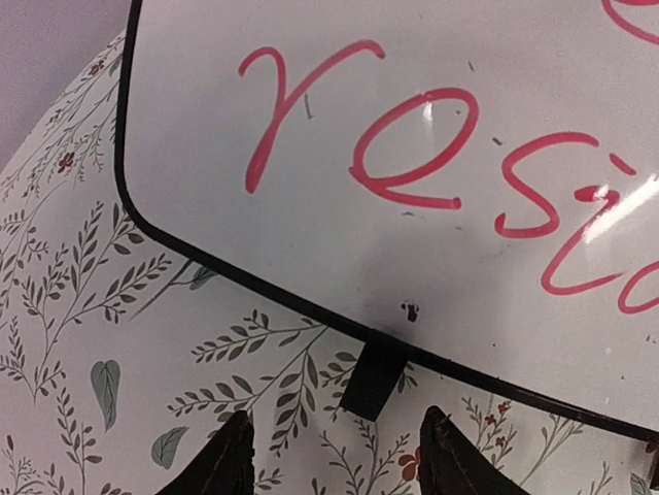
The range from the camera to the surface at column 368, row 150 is 86 millimeters.
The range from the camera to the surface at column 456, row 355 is 97 millimeters.
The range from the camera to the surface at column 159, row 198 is 117 millimeters.
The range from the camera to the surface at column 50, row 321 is 138 millimeters.
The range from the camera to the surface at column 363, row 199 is 91 millimeters.
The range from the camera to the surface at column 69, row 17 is 184 millimeters.
